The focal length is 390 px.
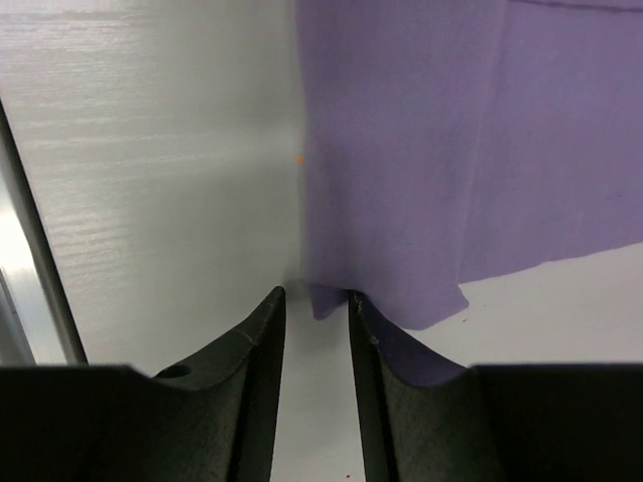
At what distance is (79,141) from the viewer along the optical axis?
0.12 m

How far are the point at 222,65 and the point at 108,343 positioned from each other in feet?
0.33

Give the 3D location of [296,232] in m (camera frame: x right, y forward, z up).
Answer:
(-0.009, 0.148, 0.004)

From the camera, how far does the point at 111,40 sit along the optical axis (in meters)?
0.11

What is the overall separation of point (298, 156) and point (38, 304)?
97 mm

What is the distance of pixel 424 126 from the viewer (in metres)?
0.15

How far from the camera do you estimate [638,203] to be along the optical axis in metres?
0.22

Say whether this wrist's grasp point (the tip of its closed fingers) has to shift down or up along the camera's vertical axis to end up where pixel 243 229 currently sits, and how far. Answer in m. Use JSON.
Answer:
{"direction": "up", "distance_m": 0.025}

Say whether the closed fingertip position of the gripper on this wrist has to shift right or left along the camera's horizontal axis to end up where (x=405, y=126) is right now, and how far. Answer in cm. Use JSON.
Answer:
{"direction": "right", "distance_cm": 3.5}

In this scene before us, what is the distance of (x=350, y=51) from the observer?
13.4 cm

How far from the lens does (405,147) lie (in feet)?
0.50

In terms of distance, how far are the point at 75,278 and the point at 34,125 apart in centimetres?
4.7

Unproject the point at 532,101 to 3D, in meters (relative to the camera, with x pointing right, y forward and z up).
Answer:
(0.092, 0.168, 0.061)

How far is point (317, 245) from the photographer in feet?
0.50

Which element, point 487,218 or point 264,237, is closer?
point 264,237

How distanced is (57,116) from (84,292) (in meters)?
0.06

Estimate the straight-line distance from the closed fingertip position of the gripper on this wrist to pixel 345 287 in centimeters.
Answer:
1.7

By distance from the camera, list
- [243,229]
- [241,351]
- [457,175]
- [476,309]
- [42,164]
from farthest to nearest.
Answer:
[476,309] → [457,175] → [243,229] → [42,164] → [241,351]

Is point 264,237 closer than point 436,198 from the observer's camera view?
Yes

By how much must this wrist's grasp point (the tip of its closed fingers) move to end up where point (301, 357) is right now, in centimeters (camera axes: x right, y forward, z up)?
(-0.6, 1.6, -2.8)

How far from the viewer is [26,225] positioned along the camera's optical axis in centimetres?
11.5

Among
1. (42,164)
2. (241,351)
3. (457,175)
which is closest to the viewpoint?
(241,351)

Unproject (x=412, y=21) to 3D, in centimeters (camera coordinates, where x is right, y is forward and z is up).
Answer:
(3.3, 13.7, 7.8)

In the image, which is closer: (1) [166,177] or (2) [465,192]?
(1) [166,177]

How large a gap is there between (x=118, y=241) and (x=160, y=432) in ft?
0.33

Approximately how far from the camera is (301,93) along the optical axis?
134mm

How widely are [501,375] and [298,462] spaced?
174mm
